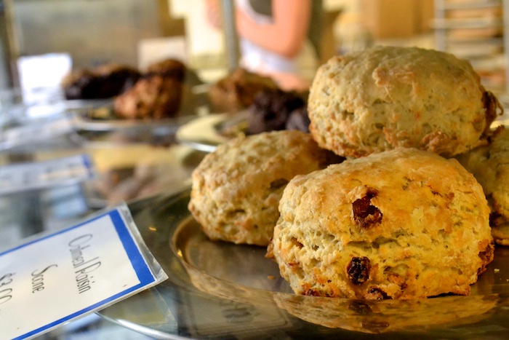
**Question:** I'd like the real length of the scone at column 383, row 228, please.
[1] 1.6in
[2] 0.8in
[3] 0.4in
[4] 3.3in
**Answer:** [4]

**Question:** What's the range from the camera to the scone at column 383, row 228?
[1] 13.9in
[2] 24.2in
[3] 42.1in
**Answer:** [1]

